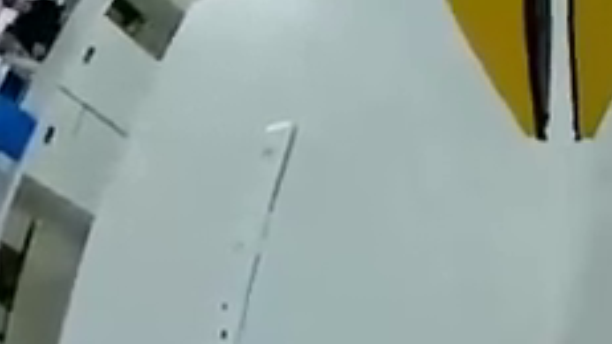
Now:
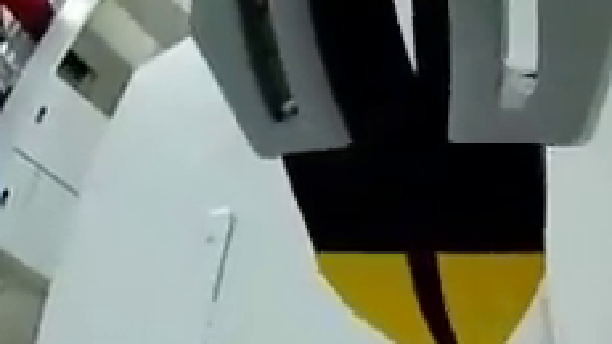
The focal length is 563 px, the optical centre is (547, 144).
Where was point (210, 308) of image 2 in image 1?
[265, 218]
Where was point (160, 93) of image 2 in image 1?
[214, 27]
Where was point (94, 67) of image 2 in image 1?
[142, 12]
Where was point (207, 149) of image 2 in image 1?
[268, 72]
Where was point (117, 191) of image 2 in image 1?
[172, 117]
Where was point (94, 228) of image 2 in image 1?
[145, 153]
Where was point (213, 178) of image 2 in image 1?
[273, 98]
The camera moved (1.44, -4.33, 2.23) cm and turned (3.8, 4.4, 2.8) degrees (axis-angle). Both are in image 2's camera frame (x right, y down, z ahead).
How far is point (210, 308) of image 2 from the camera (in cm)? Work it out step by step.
Match in image 1: (265, 218)
Lens distortion: too large to triangulate
Estimated depth ~ 52.2 cm
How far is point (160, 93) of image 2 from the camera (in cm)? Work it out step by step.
Match in image 1: (214, 27)
Lens distortion: too large to triangulate
Estimated depth ~ 87.3 cm
